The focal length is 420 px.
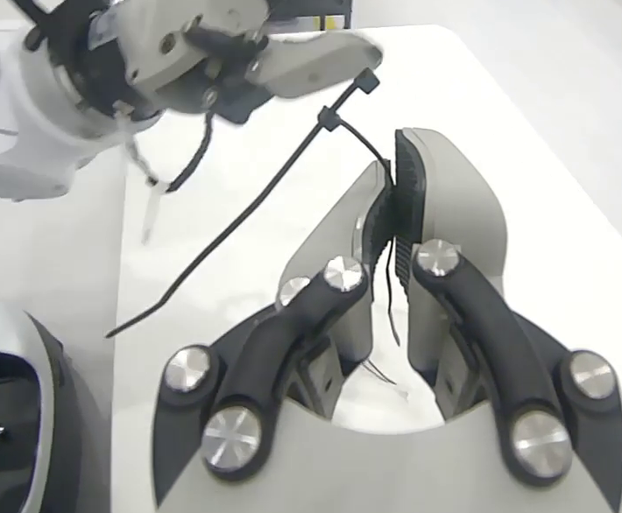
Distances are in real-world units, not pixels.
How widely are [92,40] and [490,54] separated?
215.9 cm

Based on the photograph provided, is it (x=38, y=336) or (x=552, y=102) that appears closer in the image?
(x=38, y=336)

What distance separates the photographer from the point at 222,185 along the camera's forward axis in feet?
1.805

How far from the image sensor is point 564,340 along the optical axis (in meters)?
0.438

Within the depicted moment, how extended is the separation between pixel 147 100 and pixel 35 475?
730 millimetres

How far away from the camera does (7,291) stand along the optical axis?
126.3 cm

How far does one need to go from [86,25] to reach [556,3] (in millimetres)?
3051

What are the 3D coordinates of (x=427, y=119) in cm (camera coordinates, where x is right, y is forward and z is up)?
(19.3, 62.2, 21.2)

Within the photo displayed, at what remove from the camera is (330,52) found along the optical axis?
0.182 metres

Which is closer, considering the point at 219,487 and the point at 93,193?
the point at 219,487

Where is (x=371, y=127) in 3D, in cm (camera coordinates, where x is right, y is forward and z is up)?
(10.1, 60.9, 19.2)

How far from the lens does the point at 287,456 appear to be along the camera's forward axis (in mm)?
66

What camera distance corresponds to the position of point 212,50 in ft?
0.591

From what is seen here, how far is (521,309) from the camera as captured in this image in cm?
45.8

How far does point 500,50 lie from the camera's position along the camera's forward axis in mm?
1889

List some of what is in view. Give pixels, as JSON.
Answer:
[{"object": "black zip tie", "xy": [323, 118]}]

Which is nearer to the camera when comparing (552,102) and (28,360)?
(28,360)

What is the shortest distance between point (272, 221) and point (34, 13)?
0.350 meters
